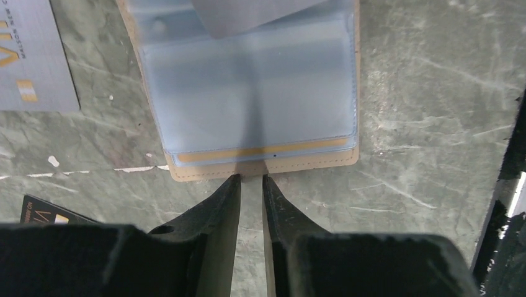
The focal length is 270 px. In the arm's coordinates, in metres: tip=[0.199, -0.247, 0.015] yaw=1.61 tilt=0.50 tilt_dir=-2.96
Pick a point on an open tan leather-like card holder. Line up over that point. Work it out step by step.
Open tan leather-like card holder: at (267, 166)
Going straight down, the gripper lands at: (252, 178)
Error right in the image: about 0.008 m
Error up in the image: about 0.010 m
Image right, in the arm's axes = (cos(yaw), sin(yaw)) = (cos(1.61), sin(1.61)) = (-0.039, 0.999)
Image up, in the arm's axes = (-sin(yaw), cos(yaw)) = (-0.999, -0.039)
Move = error right * image right + error up * image up = 0.008 * (-0.039, 0.999) + 0.010 * (-0.999, -0.039) = (-0.010, 0.008) m
Goal = tip + move = (0.199, -0.247) + (-0.010, 0.008) = (0.189, -0.239) m
Distance to move = sqrt((-0.010)^2 + 0.008^2) = 0.013 m
Lined up before moving (within 0.02 m)? 0.013 < 0.02, so yes
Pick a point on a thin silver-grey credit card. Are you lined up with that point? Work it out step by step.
Thin silver-grey credit card: at (248, 12)
Going straight down, the gripper lands at: (252, 178)
Error right in the image: about 0.000 m
Error up in the image: about 0.084 m
Image right, in the arm's axes = (cos(yaw), sin(yaw)) = (cos(1.61), sin(1.61)) = (-0.039, 0.999)
Image up, in the arm's axes = (-sin(yaw), cos(yaw)) = (-0.999, -0.039)
Move = error right * image right + error up * image up = 0.000 * (-0.039, 0.999) + 0.084 * (-0.999, -0.039) = (-0.084, -0.003) m
Goal = tip + move = (0.199, -0.247) + (-0.084, -0.003) = (0.115, -0.250) m
Distance to move = sqrt((-0.084)^2 + (-0.003)^2) = 0.084 m
Lined up (within 0.02 m)? 0.084 >= 0.02, so no
